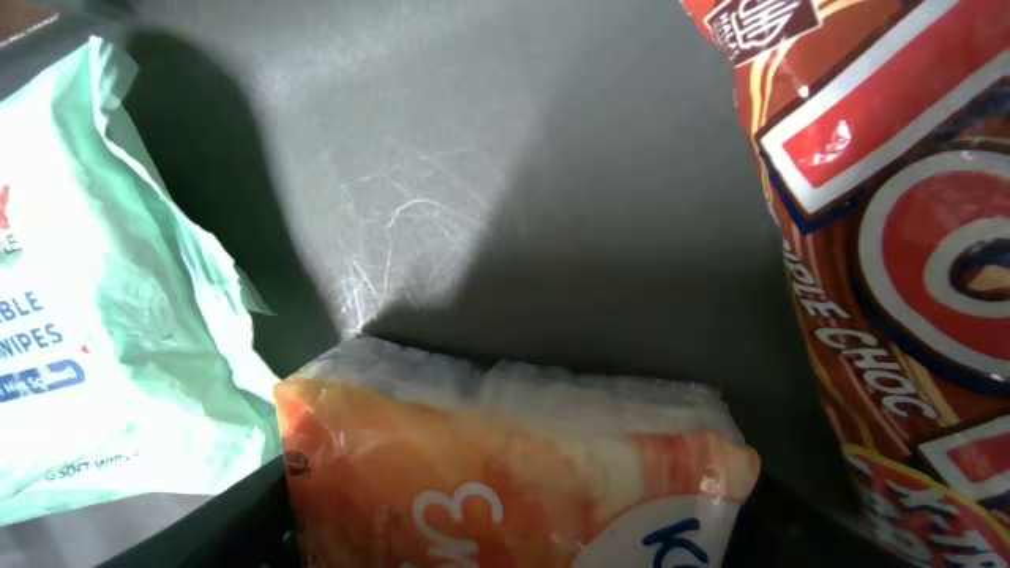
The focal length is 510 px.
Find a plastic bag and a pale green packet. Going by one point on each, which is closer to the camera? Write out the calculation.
Plastic bag: pixel (521, 464), depth ≈ 6.5 cm
Pale green packet: pixel (138, 379), depth ≈ 8.7 cm
Depths: 6.5 < 8.7
Closer to the camera: plastic bag
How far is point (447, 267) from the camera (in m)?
0.086
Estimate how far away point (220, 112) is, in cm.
8.6
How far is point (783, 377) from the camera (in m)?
0.079
